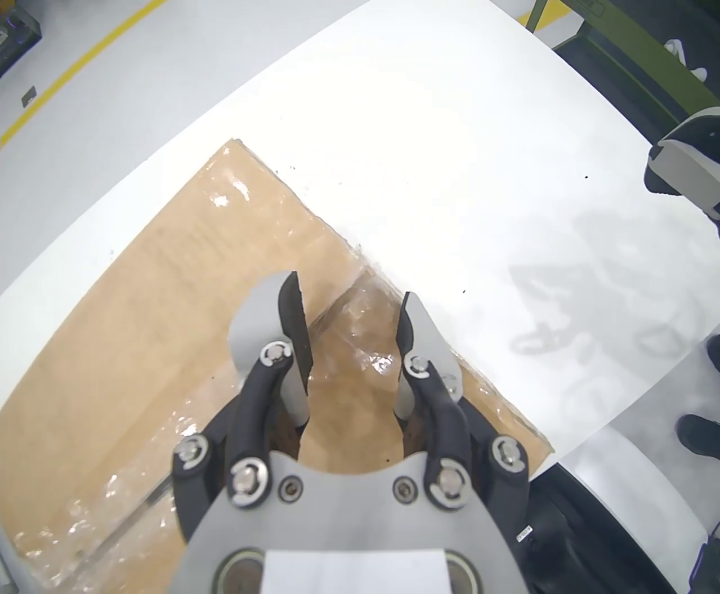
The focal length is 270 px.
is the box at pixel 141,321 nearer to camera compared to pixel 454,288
Yep
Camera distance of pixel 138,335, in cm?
Close to 14.7 centimetres.
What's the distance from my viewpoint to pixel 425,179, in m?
I'd estimate 0.316 metres.
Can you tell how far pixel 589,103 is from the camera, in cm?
It's 31.0 centimetres away.
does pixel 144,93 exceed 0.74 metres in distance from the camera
Yep
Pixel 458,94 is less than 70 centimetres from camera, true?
Yep
